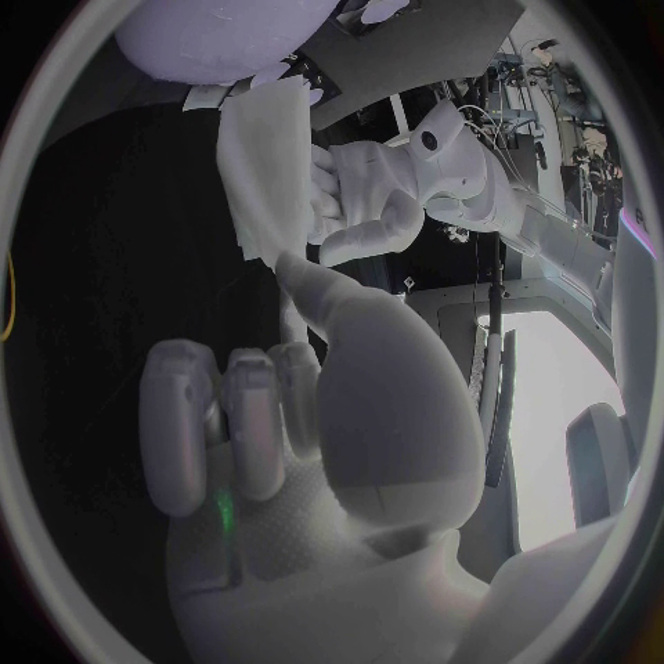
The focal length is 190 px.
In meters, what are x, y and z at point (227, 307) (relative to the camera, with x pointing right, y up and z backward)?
(-0.346, 0.066, -0.587)

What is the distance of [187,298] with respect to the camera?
46.7cm

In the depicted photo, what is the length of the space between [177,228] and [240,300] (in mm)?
298

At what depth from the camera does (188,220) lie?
1.503 feet

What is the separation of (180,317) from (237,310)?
209 mm

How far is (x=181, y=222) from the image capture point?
43.8 centimetres

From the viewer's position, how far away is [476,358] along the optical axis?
1.469ft

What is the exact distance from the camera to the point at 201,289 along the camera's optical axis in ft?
1.664

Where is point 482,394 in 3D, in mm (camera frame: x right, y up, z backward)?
(438, -144, -407)

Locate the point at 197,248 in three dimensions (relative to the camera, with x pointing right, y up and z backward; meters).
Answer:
(-0.422, 0.216, -0.492)

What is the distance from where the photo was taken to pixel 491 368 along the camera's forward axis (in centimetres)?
41.4

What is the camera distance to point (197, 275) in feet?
1.625

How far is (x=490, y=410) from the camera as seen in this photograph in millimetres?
373

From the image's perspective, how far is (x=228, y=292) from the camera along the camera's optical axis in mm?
595
